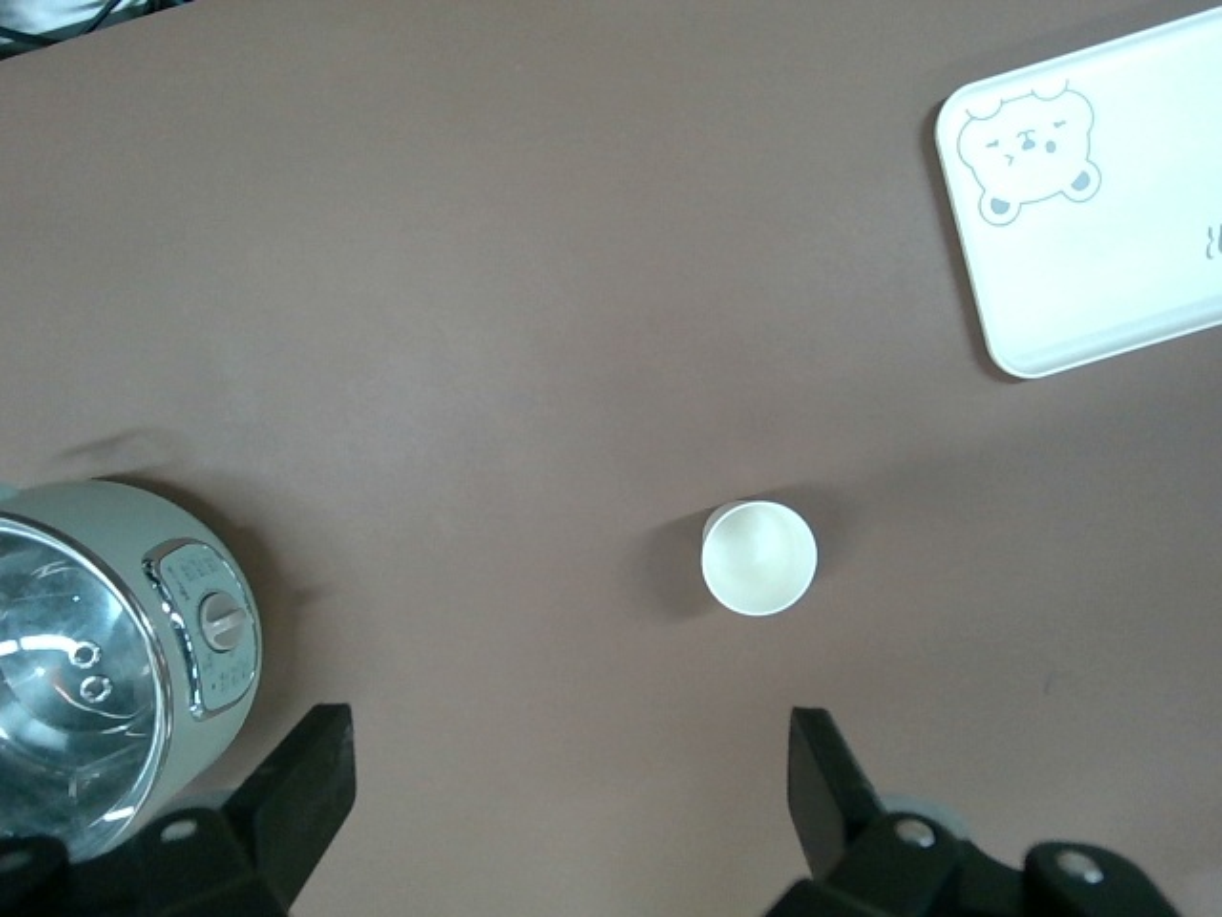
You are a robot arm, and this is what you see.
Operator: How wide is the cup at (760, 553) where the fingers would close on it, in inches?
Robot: roughly 3.0in
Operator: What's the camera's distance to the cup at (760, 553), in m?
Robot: Depth: 0.513m.
